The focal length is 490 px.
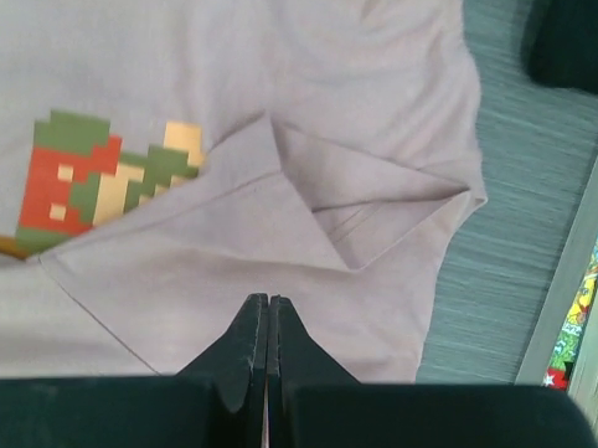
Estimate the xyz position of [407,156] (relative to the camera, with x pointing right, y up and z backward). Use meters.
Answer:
(0.060, 0.037, -0.275)

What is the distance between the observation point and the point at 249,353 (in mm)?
93

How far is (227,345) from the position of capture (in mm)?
98

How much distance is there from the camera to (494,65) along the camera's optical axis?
0.962 feet

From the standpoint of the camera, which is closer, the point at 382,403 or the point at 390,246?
the point at 382,403

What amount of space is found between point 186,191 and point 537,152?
0.694 ft

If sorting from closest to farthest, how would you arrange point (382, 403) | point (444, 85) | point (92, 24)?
point (382, 403), point (92, 24), point (444, 85)

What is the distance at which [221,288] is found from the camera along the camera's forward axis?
255 millimetres

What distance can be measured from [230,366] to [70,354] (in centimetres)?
19.0

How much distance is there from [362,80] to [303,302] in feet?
0.414

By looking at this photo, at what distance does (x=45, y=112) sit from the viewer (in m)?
0.238

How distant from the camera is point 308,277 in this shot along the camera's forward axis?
26.4 cm

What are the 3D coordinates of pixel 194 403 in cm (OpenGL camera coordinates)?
(-0.8, -1.4, -3.7)

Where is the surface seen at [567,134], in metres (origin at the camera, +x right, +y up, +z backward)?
(0.165, 0.055, -0.306)

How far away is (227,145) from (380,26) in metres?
0.110

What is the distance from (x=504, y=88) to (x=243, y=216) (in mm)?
175

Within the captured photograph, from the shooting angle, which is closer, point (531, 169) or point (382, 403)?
point (382, 403)

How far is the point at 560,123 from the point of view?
304 mm

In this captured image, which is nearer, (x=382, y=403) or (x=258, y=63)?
(x=382, y=403)

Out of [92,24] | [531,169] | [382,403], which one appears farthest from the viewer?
[531,169]

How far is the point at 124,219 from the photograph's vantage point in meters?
0.241

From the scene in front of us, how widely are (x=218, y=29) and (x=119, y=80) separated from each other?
0.188 ft

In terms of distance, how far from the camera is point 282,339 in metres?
0.102
